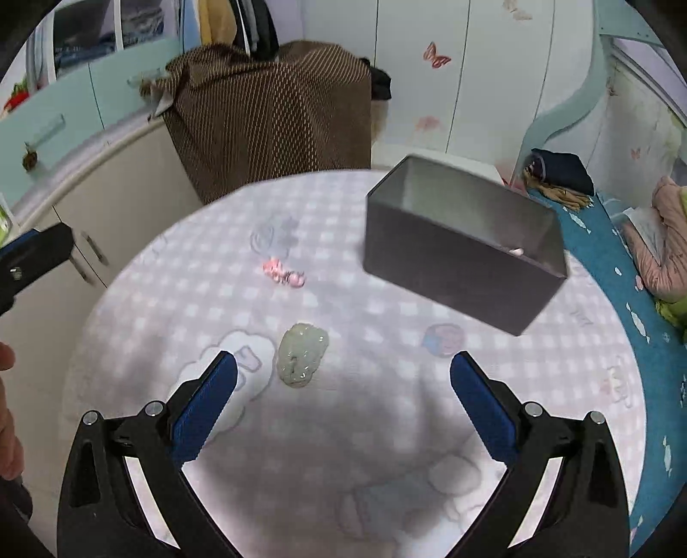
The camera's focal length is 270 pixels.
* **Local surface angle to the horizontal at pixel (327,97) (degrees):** 89
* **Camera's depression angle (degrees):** 49
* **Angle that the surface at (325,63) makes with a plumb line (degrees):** 37
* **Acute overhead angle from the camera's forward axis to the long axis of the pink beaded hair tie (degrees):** 54
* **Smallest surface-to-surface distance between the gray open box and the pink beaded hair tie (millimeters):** 48
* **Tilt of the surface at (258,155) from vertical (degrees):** 6
